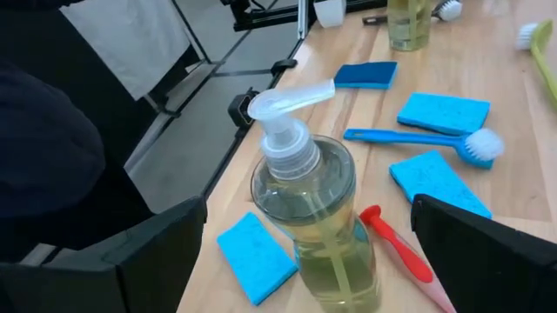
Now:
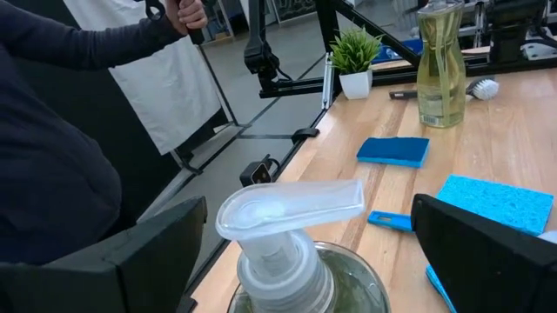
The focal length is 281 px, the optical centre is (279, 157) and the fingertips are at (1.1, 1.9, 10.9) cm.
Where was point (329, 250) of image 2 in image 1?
[317, 140]
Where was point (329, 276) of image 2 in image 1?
[316, 147]
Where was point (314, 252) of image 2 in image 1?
[307, 132]
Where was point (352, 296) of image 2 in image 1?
[332, 163]
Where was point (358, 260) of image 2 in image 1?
[336, 145]
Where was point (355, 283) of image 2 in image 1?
[334, 157]
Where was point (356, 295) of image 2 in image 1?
[335, 164]
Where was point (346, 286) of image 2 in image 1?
[328, 158]
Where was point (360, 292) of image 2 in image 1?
[337, 163]
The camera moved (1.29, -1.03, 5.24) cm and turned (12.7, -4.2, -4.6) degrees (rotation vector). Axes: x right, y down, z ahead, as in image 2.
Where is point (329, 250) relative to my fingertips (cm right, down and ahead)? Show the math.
Match in image 1: (317, 140)
Lens distortion: small
With the camera's turn undone = (317, 140) rotated by (-12.7, 4.2, 4.6) degrees = (338, 207)
Disparity in y = 207 - 250 = -43 px
Pixels from centre = 207 - 157 = 50 px
Depth = (focal length * move down - pixels from centre * move ahead) / disparity = (281 * (-1.03) - 50 * 5.24) / (-43) = (-289.43 - 262) / (-43) = -551.43 / (-43) = 12.8 cm
Right of the camera = (x - centre x) * depth / focal length = (329 - 279) * 12.8 / 281 = 2.3 cm
Down from the camera = (y - centre y) * depth / focal length = (250 - 157) * 12.8 / 281 = 4.2 cm
From the fingertips = (right, down, depth) - fingertips = (2.3, 4.2, 12.8) - (1.1, 1.9, 10.9) = (1.2, 2.3, 1.9) cm
Would closing now pinch that exact spot? no
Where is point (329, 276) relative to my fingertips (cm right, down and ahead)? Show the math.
Match in image 1: (316, 147)
Lens distortion: small
With the camera's turn undone = (316, 147) rotated by (-12.7, 4.2, 4.6) degrees = (336, 214)
Disparity in y = 214 - 276 = -62 px
Pixels from centre = 214 - 157 = 57 px
Depth = (focal length * move down - pixels from centre * move ahead) / disparity = (281 * (-1.03) - 57 * 5.24) / (-62) = (-289.43 - 298.68) / (-62) = -588.11 / (-62) = 9.5 cm
Right of the camera = (x - centre x) * depth / focal length = (329 - 279) * 9.5 / 281 = 1.7 cm
Down from the camera = (y - centre y) * depth / focal length = (276 - 157) * 9.5 / 281 = 4.0 cm
From the fingertips = (right, down, depth) - fingertips = (1.7, 4.0, 9.5) - (1.1, 1.9, 10.9) = (0.6, 2.1, -1.4) cm
Would closing now pinch that exact spot? maybe
